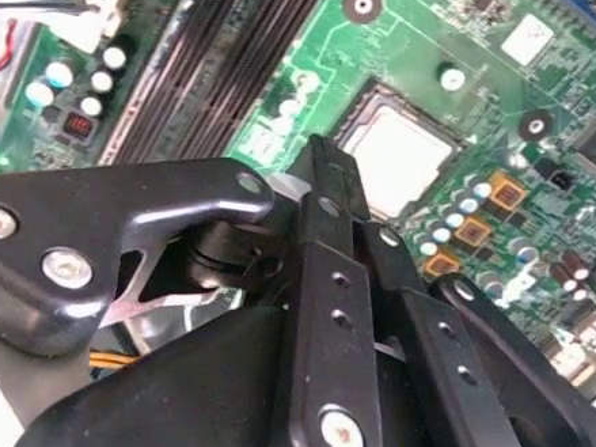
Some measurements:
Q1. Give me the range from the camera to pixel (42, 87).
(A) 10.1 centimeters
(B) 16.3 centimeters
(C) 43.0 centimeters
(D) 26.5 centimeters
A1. B

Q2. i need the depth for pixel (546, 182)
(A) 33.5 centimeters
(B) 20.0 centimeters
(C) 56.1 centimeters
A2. B

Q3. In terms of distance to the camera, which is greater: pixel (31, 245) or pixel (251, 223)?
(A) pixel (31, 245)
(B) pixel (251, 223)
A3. B

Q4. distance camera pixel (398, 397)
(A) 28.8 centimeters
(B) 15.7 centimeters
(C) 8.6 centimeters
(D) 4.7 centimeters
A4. C

